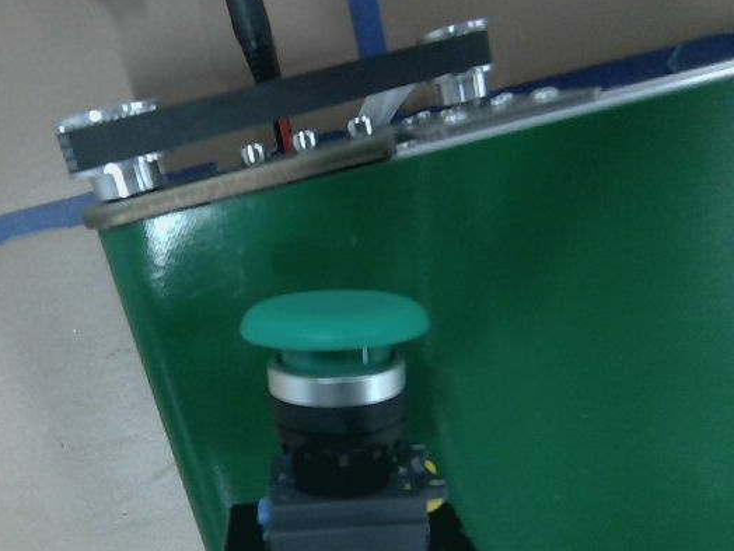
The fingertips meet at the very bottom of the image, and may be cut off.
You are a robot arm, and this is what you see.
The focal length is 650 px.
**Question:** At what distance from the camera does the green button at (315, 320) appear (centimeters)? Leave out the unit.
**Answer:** 12.0

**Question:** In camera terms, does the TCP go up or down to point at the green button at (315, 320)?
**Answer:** up

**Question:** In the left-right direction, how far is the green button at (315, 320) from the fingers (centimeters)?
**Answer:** 0.7 to the left

